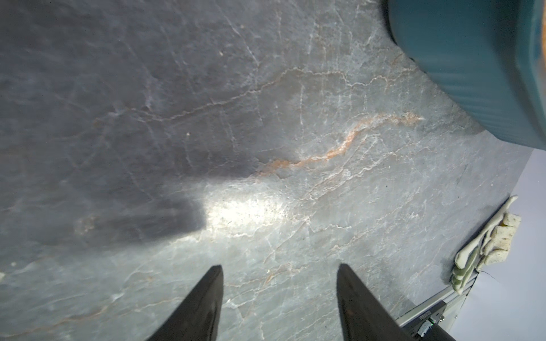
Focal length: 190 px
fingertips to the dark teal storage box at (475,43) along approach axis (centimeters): 4.4
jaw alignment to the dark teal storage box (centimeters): right 9.6 and up 9.7
